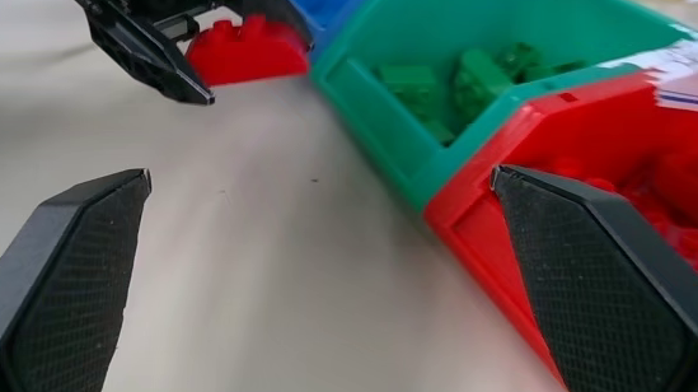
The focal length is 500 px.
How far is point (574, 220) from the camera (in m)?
0.075
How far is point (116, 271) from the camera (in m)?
0.083
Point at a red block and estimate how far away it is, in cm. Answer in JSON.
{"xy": [260, 49], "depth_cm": 24.2}
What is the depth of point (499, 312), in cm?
22.4
